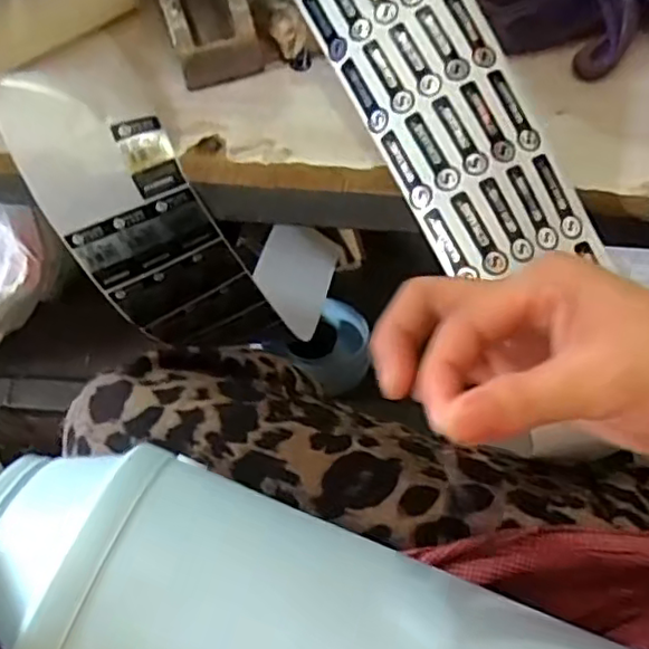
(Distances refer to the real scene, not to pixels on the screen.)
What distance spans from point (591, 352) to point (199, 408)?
9.02 inches

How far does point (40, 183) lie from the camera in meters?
0.463

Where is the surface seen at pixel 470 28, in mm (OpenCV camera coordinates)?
(89, -181, 436)

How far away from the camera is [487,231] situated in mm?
414

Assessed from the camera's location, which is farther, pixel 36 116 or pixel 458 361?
pixel 36 116

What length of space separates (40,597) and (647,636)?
1.020ft

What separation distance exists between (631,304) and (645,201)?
21.5 cm

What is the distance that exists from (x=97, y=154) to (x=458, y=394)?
31.5 centimetres

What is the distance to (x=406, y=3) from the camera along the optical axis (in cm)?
44.7

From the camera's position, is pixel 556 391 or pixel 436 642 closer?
pixel 556 391

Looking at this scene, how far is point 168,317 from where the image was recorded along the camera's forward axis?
1.853 feet

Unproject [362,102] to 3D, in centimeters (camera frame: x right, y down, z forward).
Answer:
(2.4, -14.1, 45.0)

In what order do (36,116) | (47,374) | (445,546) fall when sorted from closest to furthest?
1. (445,546)
2. (36,116)
3. (47,374)

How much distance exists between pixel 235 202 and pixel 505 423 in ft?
0.959

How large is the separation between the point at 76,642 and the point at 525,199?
33.4 centimetres

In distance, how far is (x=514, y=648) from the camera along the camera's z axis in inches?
11.64

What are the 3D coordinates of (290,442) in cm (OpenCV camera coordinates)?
(-1.9, 6.9, 40.1)

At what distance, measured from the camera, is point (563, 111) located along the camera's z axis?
47.2 centimetres

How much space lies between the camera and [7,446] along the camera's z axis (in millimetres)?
875

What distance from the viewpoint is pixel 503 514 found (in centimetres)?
40.8

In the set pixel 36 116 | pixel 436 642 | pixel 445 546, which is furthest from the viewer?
pixel 36 116

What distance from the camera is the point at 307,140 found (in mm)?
468

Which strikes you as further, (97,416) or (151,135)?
(151,135)
